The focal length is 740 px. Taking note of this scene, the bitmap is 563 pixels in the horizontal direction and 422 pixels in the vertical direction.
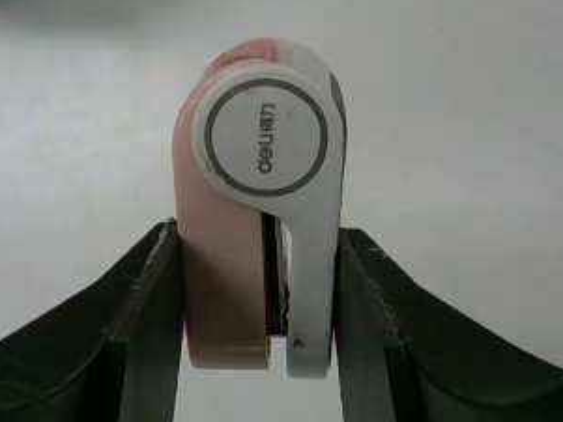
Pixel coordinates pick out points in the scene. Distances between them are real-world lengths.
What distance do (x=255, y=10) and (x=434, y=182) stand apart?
0.332ft

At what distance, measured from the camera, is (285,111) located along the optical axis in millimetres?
117

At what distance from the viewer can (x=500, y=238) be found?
292 mm

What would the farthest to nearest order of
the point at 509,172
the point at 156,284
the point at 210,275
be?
the point at 509,172 → the point at 210,275 → the point at 156,284

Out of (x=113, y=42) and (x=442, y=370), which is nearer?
(x=442, y=370)

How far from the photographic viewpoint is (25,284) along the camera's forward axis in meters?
0.31

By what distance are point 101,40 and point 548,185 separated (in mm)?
191

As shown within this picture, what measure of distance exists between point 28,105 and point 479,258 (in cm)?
19.5

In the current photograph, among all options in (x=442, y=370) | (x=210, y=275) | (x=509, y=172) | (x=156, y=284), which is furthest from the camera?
(x=509, y=172)

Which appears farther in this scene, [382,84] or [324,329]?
[382,84]

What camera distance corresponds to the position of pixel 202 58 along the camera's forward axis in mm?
302

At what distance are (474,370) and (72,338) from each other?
46 mm

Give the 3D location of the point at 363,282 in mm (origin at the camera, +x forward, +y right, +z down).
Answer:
(111, 12, 10)

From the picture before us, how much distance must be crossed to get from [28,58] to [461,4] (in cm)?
18.2

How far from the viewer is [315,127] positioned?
118 millimetres

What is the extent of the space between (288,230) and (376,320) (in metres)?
0.04

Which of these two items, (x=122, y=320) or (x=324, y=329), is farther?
(x=324, y=329)

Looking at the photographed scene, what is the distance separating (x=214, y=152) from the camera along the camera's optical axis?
120 millimetres

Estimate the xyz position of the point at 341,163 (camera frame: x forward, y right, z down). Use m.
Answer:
(0.122, 0.010, -0.008)

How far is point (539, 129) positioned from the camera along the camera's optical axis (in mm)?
291

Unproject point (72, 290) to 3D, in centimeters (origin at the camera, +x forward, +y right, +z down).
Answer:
(30.5, -8.6, 3.2)

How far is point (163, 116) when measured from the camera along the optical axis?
303 millimetres

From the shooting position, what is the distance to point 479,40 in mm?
293
